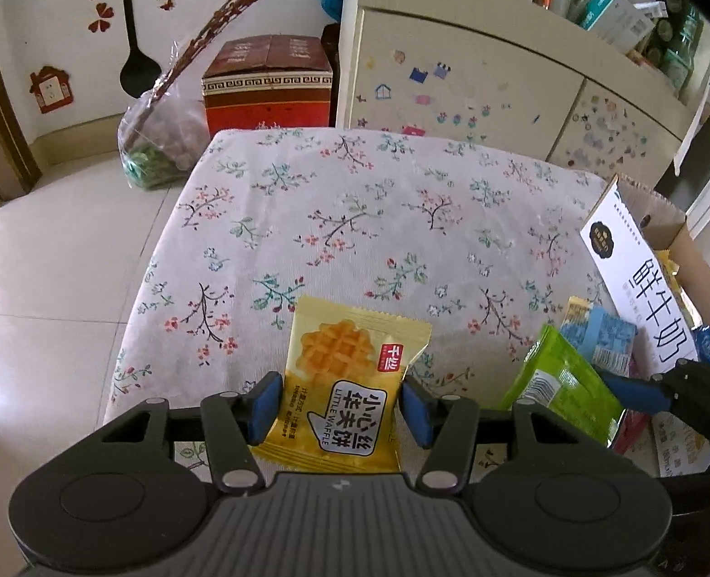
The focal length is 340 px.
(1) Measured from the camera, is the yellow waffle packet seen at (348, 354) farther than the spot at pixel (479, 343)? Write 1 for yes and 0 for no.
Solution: 0
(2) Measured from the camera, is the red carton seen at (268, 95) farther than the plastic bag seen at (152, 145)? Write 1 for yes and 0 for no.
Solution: 0
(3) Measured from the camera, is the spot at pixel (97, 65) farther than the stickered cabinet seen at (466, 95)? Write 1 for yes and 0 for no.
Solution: 1
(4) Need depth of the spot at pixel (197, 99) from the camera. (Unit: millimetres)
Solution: 611
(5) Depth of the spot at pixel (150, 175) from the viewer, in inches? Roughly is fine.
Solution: 25
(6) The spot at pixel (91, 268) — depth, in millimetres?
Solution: 537
